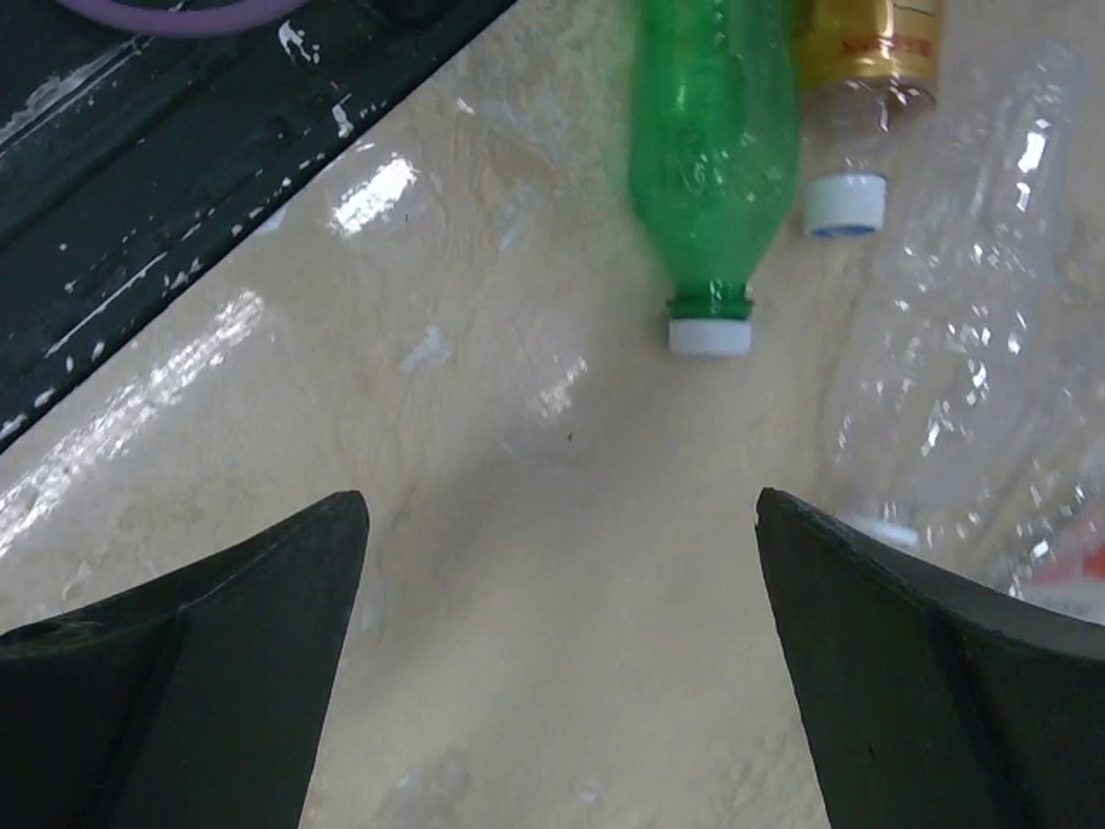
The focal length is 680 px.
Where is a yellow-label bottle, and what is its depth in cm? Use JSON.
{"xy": [869, 52], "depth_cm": 23.2}
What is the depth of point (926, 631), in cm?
8.0
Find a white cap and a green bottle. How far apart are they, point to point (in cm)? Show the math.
White cap: pixel (841, 206), depth ≈ 25.4 cm
Green bottle: pixel (715, 94), depth ≈ 23.5 cm
Difference in the image plane ≈ 6.1 cm
Depth difference = 25.4 - 23.5 = 1.9 cm
Distance = sqrt(difference in the image plane^2 + depth difference^2) = sqrt(6.1^2 + 1.9^2) = 6.4 cm
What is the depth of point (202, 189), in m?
0.221
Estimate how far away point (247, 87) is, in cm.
22.3
